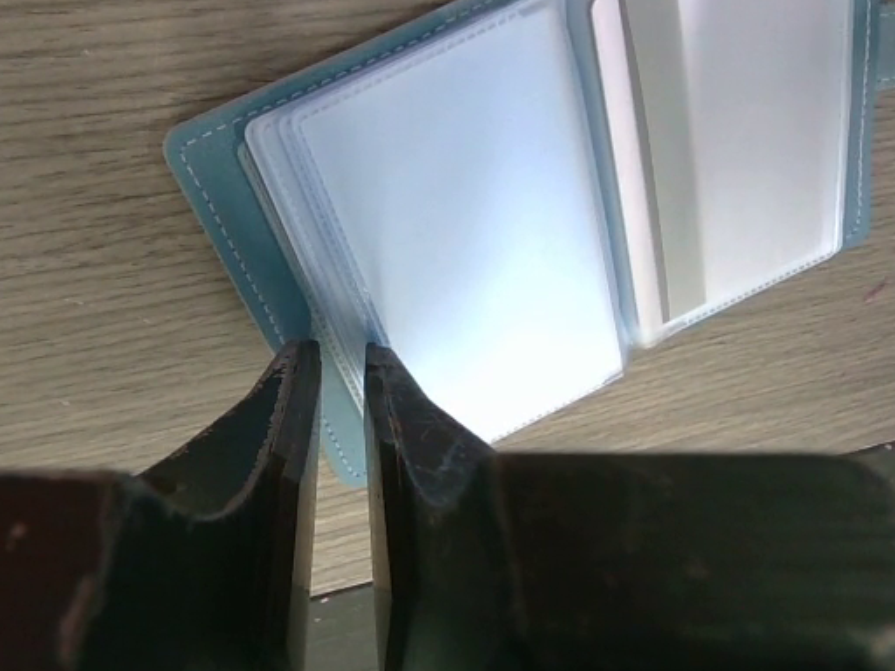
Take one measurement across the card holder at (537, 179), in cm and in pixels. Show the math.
Real size ~ 15.9 cm
Edge pixels: (257, 319), (878, 34)
Apparent size = sqrt((878 - 257)**2 + (319 - 34)**2) = 683 px
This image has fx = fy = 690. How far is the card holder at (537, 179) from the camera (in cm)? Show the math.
Depth = focal length * real size / apparent size = 690 * 15.9 / 683 = 16.1 cm
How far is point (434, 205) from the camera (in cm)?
14.1
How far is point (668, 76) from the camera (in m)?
0.15
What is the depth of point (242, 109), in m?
0.13
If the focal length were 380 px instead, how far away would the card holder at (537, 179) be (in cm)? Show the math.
Depth = focal length * real size / apparent size = 380 * 15.9 / 683 = 8.8 cm
